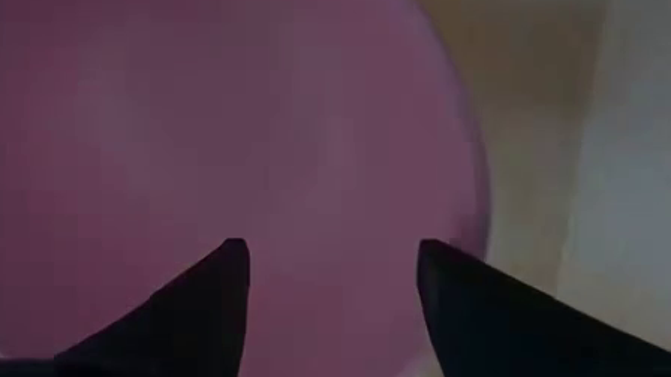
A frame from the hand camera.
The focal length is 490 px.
Query: The distance from the gripper fingertips to the pale pink bowl at pixel (144, 127) is what (centimetres)? Answer in JSON.
Result: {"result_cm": 9}
